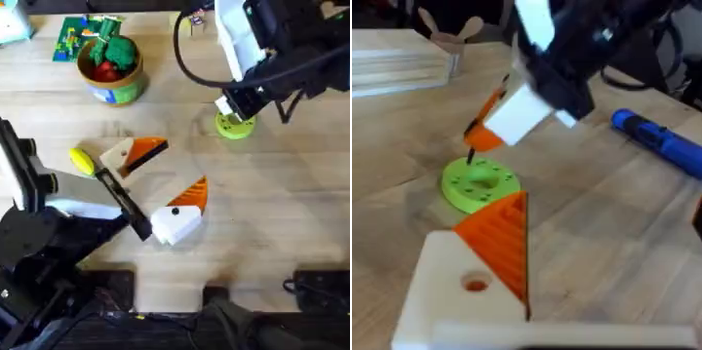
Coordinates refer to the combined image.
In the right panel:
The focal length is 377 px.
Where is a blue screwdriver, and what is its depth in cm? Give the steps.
Location: (671, 147)
Endpoints: (665, 160), (678, 135)
Span in the image = sqrt((678 - 665)^2 + (160 - 135)^2) = 28 px
Real span: about 4.6 cm
Distance = focal length * real span / span in the image = 377 * 4.6 / 28 = 61.9 cm
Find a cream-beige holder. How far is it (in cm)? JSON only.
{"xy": [443, 49], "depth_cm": 64.6}
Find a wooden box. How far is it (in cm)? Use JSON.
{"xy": [377, 57], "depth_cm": 55.9}
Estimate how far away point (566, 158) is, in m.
0.562
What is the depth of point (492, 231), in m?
0.134
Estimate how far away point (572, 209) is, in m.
0.468
